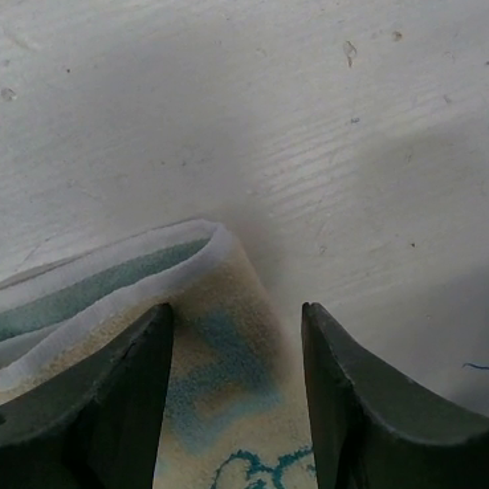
Query: How far is it from the fingertips to the cloth at <236, 465>?
1: 3.1 cm 2: 6.4 cm 3: 0.7 cm 4: 1.5 cm
Result: 2: 6.4 cm
